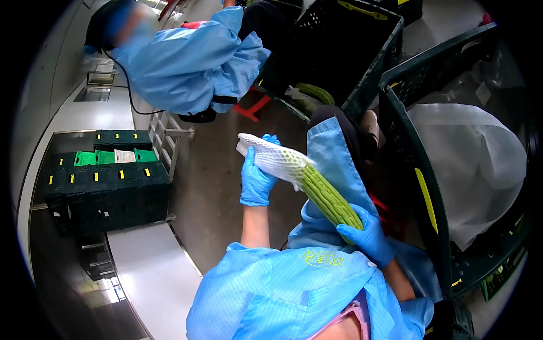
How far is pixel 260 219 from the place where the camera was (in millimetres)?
402

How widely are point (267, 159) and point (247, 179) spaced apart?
6.7 cm

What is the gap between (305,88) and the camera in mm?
789

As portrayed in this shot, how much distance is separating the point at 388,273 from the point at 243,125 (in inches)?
43.88

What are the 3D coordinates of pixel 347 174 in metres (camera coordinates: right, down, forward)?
(0.154, 0.006, 0.351)

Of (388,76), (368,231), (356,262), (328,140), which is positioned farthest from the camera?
(328,140)

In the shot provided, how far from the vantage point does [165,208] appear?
1.705m

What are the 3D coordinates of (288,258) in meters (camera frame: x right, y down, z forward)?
(0.019, 0.134, 0.247)

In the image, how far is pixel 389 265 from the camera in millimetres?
272

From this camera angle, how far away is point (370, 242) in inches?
11.15

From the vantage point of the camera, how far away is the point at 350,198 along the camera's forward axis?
0.350 meters

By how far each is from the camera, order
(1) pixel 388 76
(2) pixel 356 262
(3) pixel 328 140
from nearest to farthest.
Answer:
(1) pixel 388 76
(2) pixel 356 262
(3) pixel 328 140

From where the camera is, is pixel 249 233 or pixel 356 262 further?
pixel 249 233

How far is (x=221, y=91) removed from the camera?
0.603 metres

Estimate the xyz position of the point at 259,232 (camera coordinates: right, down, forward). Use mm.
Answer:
(-37, 141, 394)

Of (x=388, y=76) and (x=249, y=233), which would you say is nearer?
(x=388, y=76)

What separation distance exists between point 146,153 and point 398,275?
2.530 m

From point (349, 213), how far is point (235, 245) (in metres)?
0.278

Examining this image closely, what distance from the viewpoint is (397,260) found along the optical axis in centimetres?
28.2

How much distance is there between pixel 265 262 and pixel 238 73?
2.126ft

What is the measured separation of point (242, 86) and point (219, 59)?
0.169 metres

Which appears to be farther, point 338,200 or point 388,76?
point 338,200

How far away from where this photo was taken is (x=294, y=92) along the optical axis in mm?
812
